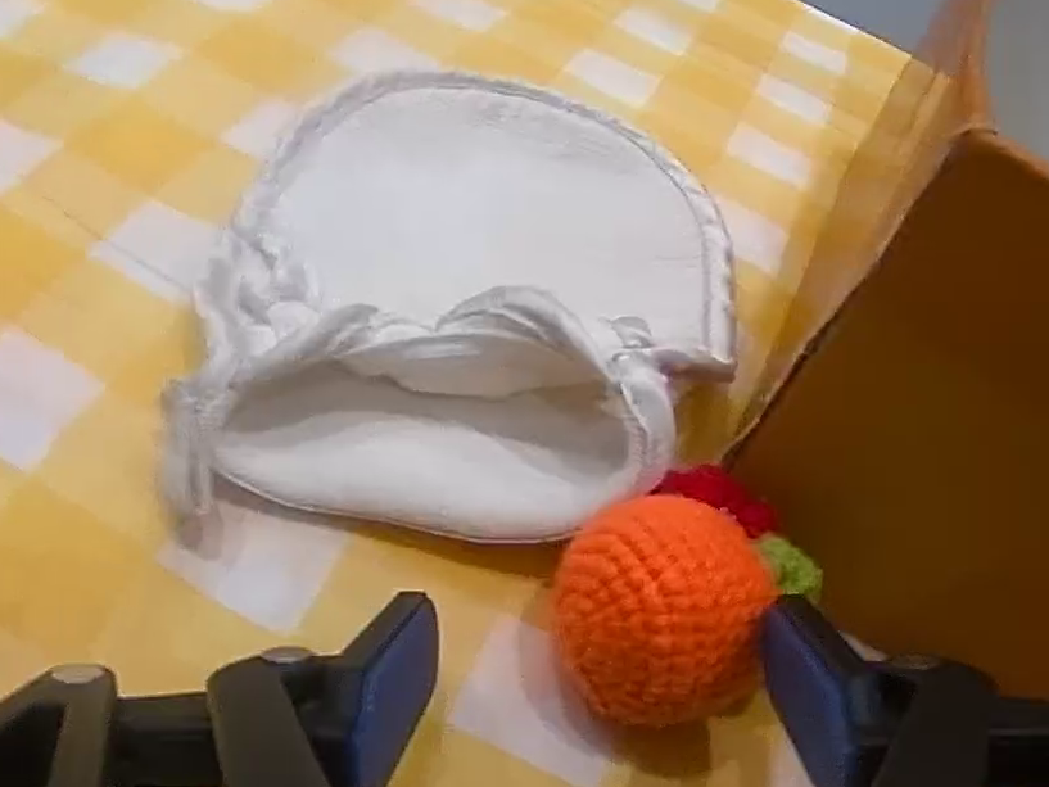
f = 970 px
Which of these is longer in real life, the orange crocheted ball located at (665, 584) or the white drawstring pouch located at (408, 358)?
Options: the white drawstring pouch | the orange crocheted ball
the white drawstring pouch
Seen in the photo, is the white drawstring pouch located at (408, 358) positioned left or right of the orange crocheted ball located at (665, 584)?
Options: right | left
left
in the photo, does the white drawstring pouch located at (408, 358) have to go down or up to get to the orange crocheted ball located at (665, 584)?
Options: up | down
down
